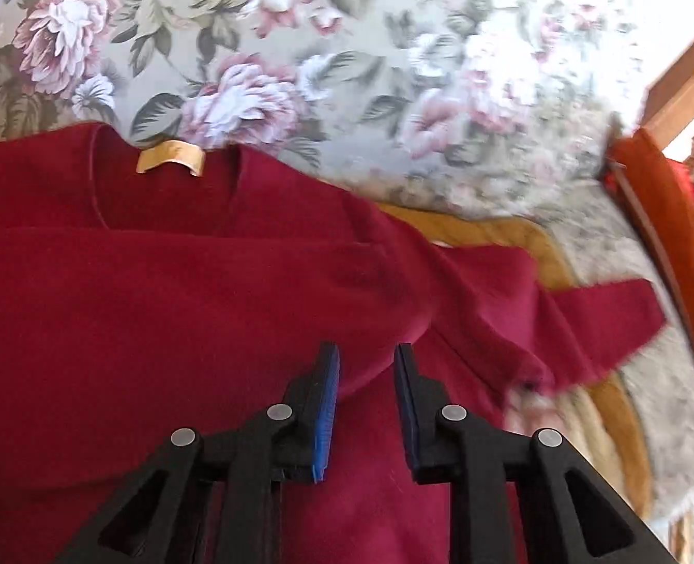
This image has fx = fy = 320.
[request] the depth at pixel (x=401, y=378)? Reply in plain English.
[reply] 9.8 cm, roughly.
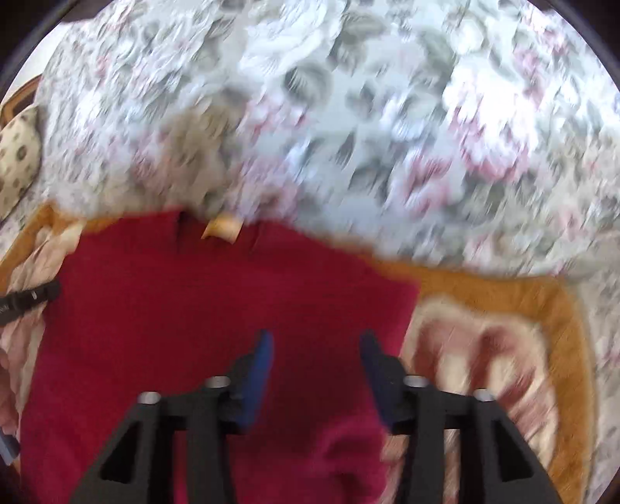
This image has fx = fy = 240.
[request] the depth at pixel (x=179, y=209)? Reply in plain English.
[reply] 25.4 cm, roughly.
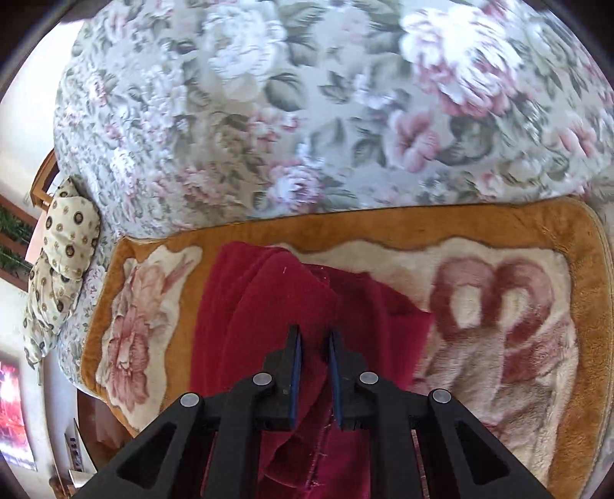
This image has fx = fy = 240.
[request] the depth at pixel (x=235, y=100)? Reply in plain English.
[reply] 21.4 cm, roughly.
